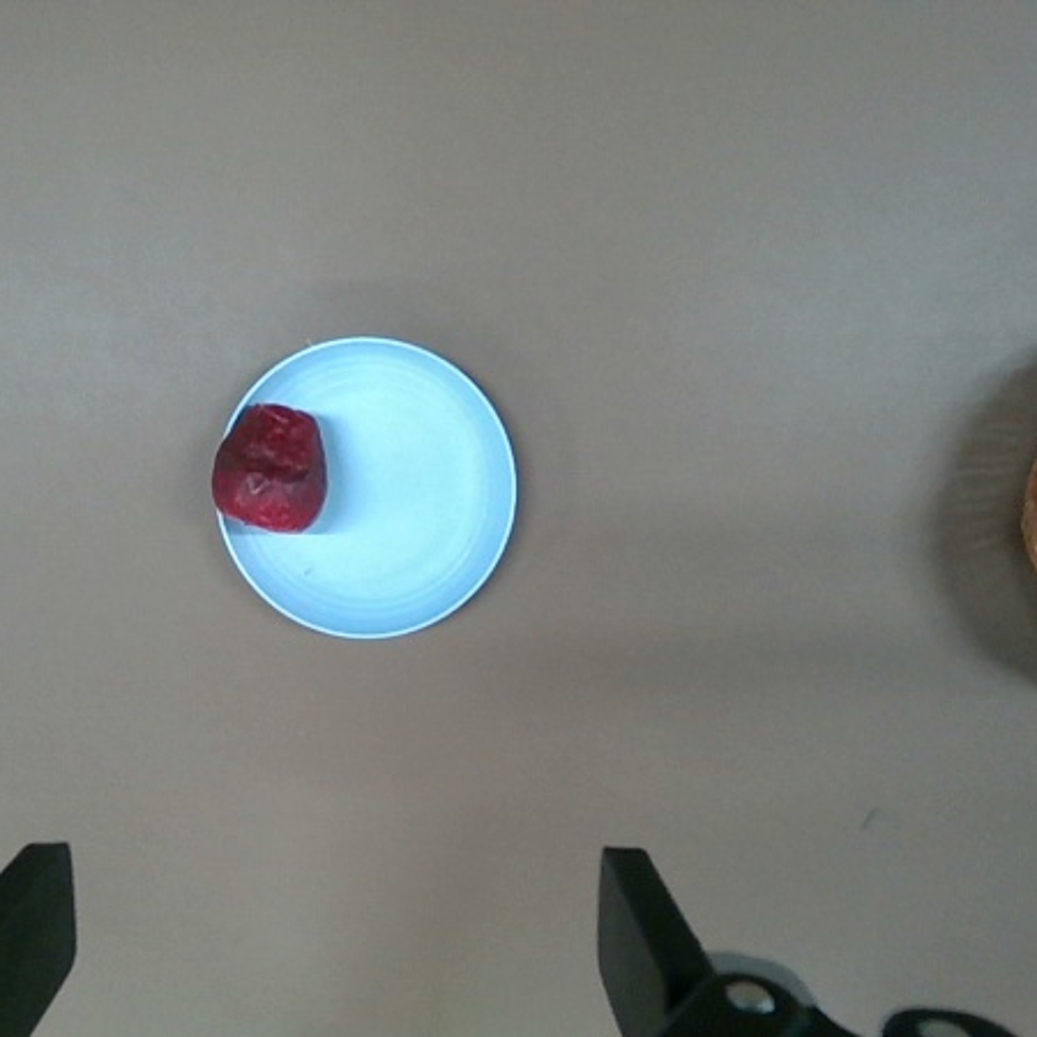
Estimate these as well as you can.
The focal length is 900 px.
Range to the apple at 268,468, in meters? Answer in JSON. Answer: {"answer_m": 0.544}
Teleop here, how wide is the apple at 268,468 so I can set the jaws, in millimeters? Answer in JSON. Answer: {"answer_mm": 70}
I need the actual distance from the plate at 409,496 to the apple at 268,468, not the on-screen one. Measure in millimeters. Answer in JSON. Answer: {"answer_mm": 105}
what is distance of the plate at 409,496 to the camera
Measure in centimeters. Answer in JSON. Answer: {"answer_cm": 60.3}
